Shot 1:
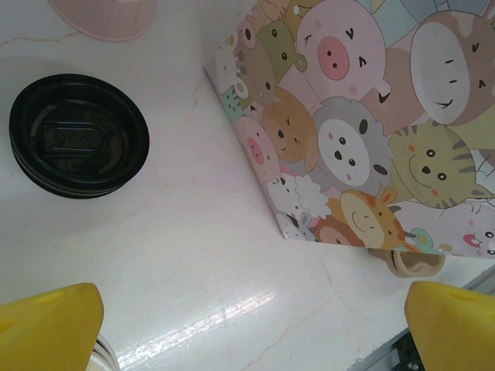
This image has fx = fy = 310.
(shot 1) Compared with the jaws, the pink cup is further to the left in the image.
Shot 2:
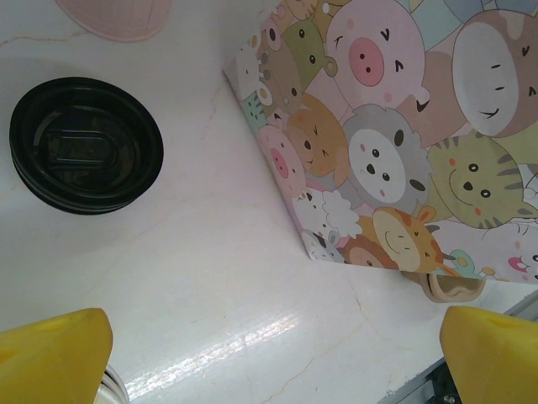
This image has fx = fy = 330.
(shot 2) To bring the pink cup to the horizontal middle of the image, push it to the right.
